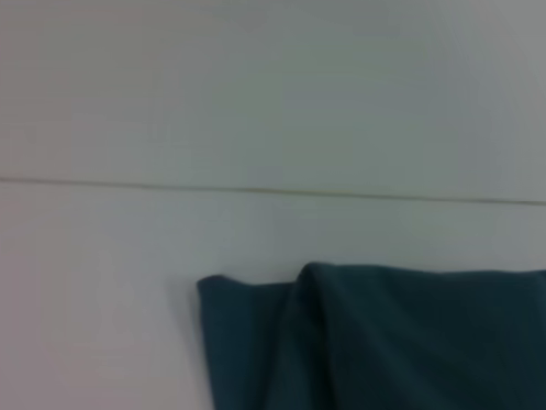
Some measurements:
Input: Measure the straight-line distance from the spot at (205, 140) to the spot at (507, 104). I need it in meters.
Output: 0.244 meters or so.
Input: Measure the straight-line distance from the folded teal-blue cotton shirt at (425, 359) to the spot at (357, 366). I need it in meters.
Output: 0.036 meters or so.
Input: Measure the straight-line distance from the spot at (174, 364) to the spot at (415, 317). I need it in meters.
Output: 0.118 meters or so.
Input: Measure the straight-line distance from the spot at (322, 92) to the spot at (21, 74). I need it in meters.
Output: 0.179 meters or so.
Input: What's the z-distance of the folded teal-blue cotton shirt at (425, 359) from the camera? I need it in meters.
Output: Looks like 0.302 meters.
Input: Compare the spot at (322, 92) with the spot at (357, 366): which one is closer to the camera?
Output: The spot at (357, 366).
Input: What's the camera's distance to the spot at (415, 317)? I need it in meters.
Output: Depth: 0.318 meters.
